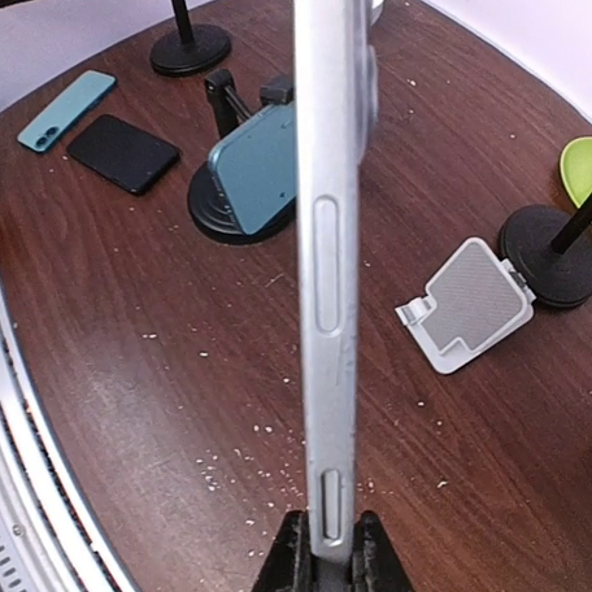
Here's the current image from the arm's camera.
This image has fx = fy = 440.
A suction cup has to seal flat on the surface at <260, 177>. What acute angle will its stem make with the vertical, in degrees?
76 deg
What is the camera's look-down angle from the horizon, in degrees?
66 deg
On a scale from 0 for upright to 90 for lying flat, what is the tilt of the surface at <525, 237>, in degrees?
86 deg
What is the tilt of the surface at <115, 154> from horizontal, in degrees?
0 deg
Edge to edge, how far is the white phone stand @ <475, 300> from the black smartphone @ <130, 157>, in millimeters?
274 millimetres
